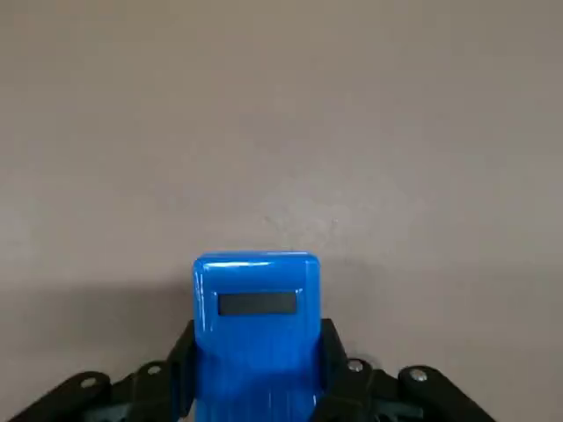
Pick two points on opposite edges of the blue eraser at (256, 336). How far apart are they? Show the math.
Real span ≈ 4.8 cm
Opposite edges: (195, 336), (319, 336)
Apparent span = 319 - 195 = 124 px
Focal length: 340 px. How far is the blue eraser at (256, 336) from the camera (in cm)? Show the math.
Depth = focal length · real span / apparent span = 340 · 4.8 / 124 = 13.2 cm
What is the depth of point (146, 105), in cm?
19.9
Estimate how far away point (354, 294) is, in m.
0.191
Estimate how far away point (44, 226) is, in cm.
18.6
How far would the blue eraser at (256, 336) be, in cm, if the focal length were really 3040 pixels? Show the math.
Depth = focal length · real span / apparent span = 3040 · 4.8 / 124 = 117.7 cm
